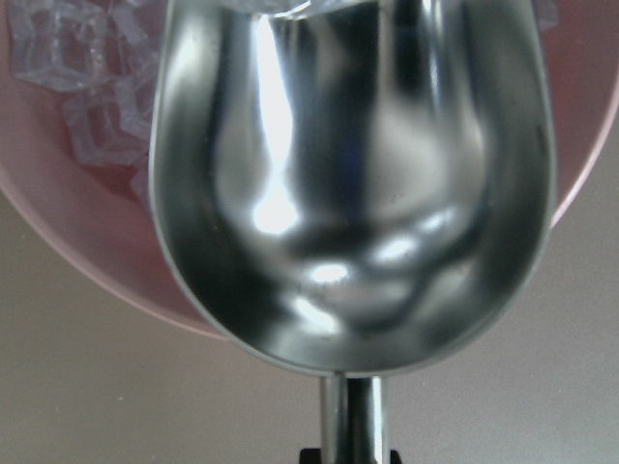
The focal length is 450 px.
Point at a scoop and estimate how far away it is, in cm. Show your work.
Pixel: (353, 166)
Opposite edges: (158, 232), (546, 232)
Size in the image = 546 − 158 = 388 px
Real size ≈ 10.0 cm
Distance = focal length × real size / size in the image = 450 × 10.0 / 388 = 11.6 cm
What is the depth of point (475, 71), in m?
0.123
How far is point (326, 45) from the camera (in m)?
0.127
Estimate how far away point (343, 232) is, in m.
0.125
